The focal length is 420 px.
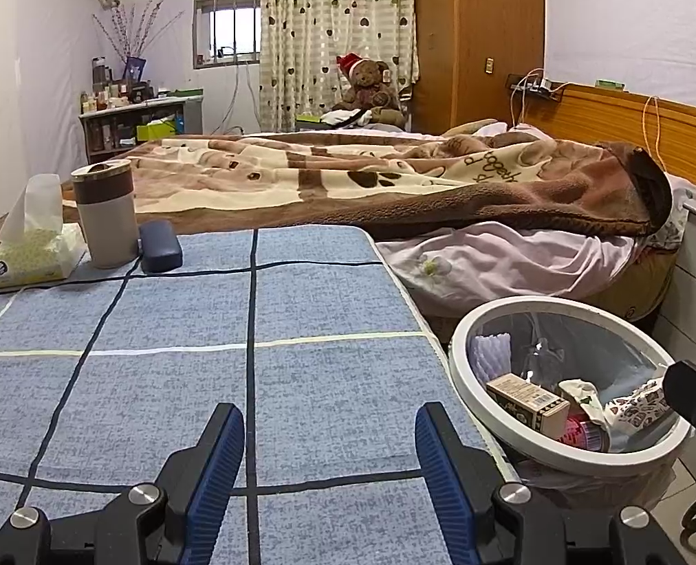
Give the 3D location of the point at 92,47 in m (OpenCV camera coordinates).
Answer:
(-1.613, -1.539, 2.043)

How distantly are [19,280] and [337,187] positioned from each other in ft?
2.52

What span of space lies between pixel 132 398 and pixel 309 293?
213 millimetres

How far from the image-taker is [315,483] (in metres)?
0.23

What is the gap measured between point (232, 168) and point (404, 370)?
1.06 m

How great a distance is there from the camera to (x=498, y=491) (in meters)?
0.07

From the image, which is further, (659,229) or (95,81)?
(95,81)

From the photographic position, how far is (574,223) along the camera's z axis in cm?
80.5

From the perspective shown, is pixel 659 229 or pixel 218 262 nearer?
pixel 218 262

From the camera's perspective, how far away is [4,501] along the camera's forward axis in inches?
7.10

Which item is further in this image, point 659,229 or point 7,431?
point 659,229

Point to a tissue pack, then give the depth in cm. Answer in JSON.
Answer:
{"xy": [35, 254], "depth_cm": 44.0}

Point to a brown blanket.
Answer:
(406, 185)

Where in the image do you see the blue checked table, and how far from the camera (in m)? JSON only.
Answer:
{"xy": [172, 385], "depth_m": 0.307}

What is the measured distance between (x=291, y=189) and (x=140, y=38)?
2.26 m

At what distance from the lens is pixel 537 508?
0.07 meters

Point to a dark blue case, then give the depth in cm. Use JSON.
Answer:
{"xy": [160, 247], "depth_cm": 50.0}

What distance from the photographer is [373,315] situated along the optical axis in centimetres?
40.2

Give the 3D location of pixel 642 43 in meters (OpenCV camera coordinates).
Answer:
(1.189, -0.975, 1.188)

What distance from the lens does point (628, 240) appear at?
0.78m

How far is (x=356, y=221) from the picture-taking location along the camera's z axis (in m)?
0.72

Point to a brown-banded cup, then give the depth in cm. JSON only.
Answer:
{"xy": [105, 216], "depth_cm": 47.2}
